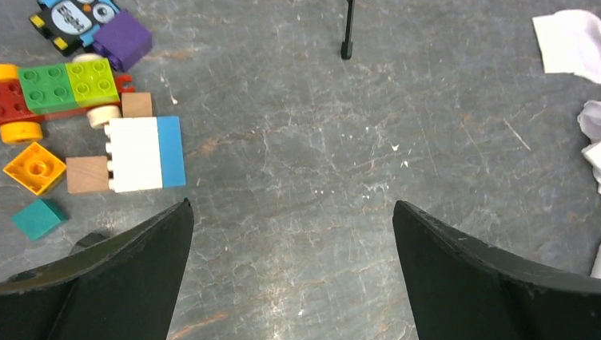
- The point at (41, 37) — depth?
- about 0.306 meters
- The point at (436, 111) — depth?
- about 0.471 meters
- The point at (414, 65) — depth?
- about 0.465 meters
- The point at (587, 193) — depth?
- about 0.575 meters
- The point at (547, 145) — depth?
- about 0.550 meters
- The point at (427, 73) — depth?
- about 0.473 meters
